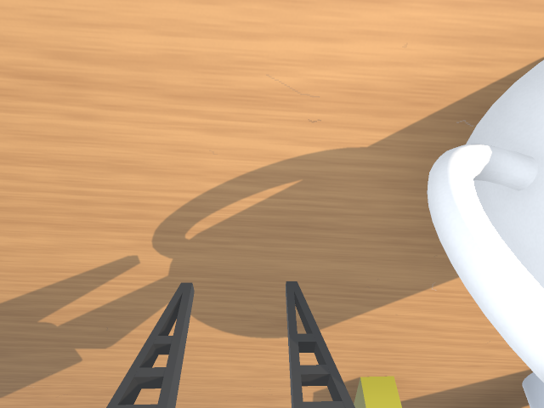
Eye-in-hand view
Question: How far away does the point at 246,294 sit from the point where this was shot? Reply in plain English.
Answer: The camera sees the point at 246,294 at a depth of 18.4 cm.

Question: Is the point at 223,354 nearer than 11 cm to the camera or not?
Answer: no

Question: How far away from the viewer does the point at 93,236 sit? Reply in plain English.
Answer: The depth of the point at 93,236 is 15.5 cm.

Question: Is the point at 121,371 nearer to the camera than the point at 342,310, or the other way round? Reply in plain English.
Answer: Of the point at 342,310 and the point at 121,371, the one in front from the camera's view is the point at 342,310.

Question: Less than 9 cm between the lens and the point at 258,110?
Answer: no

Question: Estimate depth: the point at 367,115. Reply in plain English.
Answer: From where the picture was taken, the point at 367,115 is about 11.7 cm away.

